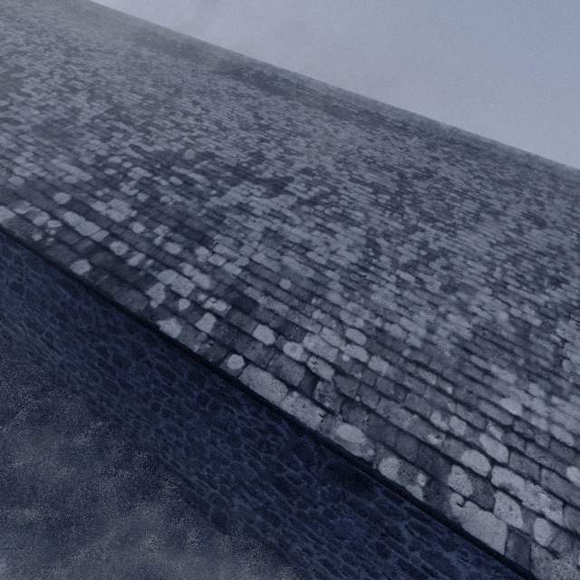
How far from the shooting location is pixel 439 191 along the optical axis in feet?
22.6

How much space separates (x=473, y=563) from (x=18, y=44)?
1695 cm

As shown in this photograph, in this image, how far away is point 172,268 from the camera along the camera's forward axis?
5094 mm

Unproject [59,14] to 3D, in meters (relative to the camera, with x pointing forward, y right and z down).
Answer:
(11.20, -8.90, -10.62)

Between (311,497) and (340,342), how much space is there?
2309mm

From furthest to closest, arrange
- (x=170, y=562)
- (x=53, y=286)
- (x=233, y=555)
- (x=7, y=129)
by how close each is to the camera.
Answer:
(x=7, y=129), (x=53, y=286), (x=233, y=555), (x=170, y=562)

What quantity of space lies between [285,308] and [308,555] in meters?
3.78

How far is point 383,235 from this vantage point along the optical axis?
5883 mm

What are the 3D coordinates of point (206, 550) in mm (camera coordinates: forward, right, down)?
(4473, -1293, 4018)

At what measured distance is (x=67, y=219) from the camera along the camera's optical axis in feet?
18.1

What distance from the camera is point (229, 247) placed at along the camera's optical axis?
542 centimetres

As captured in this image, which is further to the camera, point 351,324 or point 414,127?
point 414,127

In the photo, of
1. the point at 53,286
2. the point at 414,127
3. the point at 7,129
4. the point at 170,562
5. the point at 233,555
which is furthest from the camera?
the point at 414,127

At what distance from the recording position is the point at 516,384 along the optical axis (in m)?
4.40

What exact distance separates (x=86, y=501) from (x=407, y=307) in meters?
5.80

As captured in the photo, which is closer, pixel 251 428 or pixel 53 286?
pixel 251 428

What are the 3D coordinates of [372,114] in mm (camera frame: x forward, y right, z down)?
(8797, 2488, -5319)

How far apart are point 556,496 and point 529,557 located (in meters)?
0.86

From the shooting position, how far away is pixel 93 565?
3805 millimetres

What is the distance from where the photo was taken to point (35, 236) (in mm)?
5238

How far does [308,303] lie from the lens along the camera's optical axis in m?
4.91

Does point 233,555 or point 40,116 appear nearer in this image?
point 233,555

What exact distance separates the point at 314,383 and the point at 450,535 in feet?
8.13
